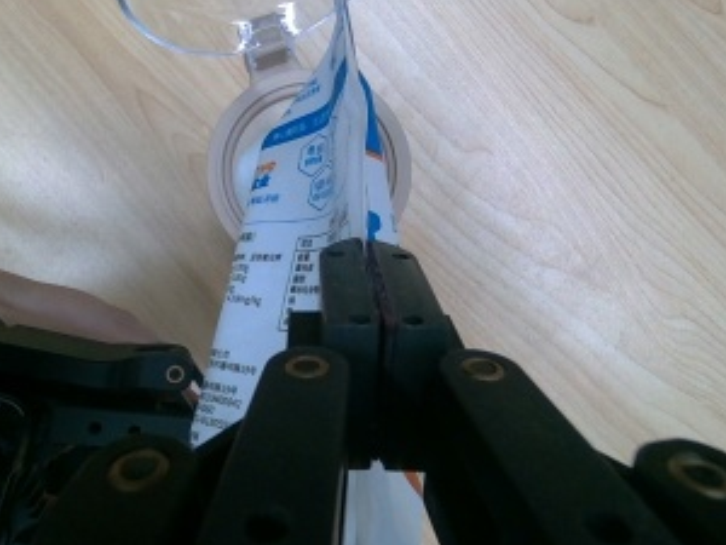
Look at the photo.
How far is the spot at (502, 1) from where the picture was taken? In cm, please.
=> 30.4 cm.
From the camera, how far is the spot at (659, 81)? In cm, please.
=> Its depth is about 31.7 cm.
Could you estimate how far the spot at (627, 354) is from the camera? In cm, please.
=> It's about 32.0 cm away.
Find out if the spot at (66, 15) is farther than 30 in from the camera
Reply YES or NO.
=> NO
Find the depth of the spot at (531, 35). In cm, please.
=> 30.7 cm, roughly.
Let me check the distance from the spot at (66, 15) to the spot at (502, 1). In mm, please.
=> Straight line: 244 mm.
